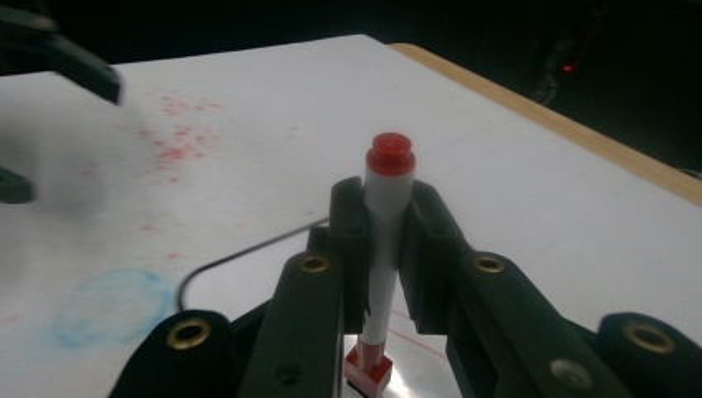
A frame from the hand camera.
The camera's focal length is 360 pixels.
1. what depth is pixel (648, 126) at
roughly 138 cm
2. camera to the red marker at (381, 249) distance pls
roughly 9 cm
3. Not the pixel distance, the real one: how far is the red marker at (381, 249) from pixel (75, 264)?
roughly 18 cm
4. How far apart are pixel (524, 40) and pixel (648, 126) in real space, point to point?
roughly 58 cm
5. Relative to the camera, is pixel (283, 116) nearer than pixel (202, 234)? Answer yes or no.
no
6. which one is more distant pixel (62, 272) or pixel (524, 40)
pixel (524, 40)
